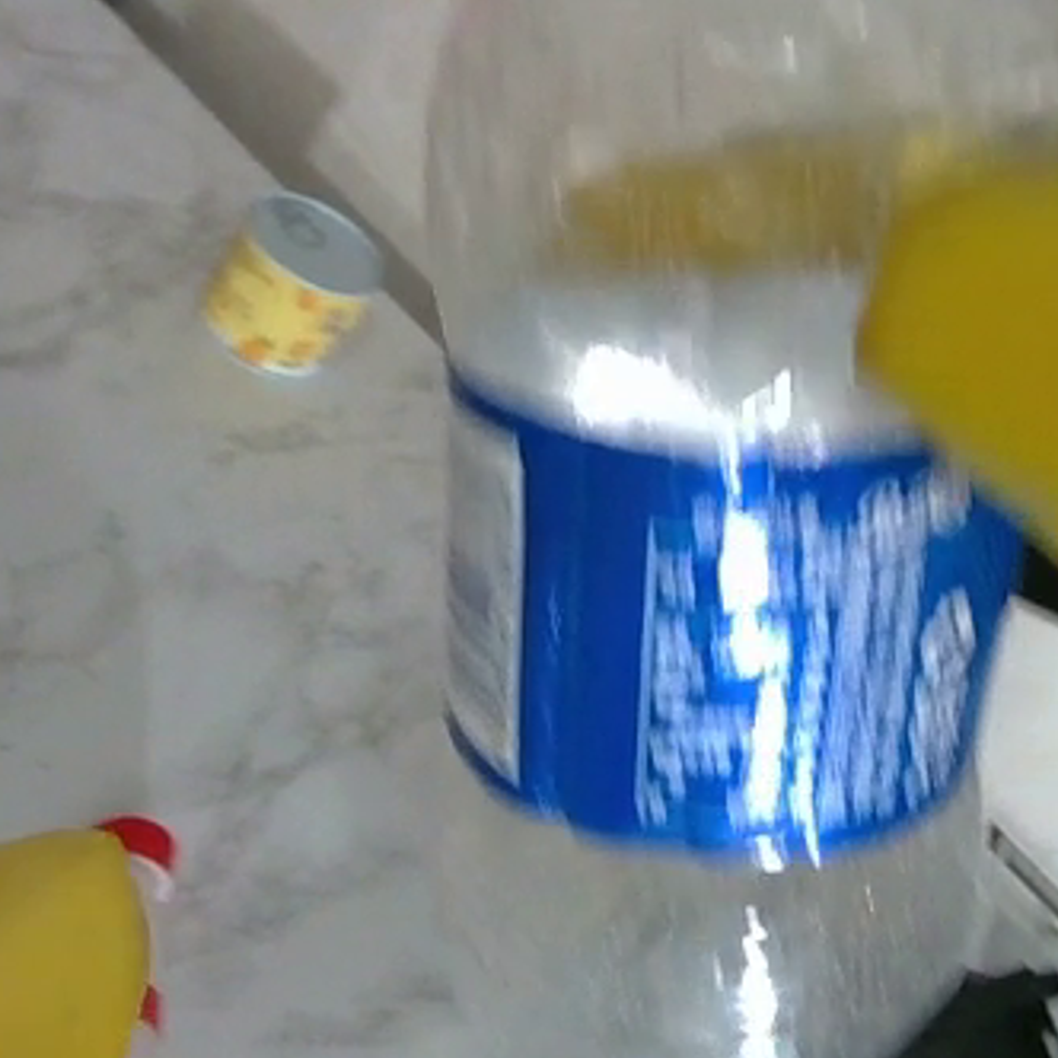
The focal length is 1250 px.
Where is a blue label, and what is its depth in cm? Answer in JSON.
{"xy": [712, 654], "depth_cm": 10.6}
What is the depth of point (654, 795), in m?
0.113
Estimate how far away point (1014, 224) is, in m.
0.086
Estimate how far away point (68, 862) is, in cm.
8.6
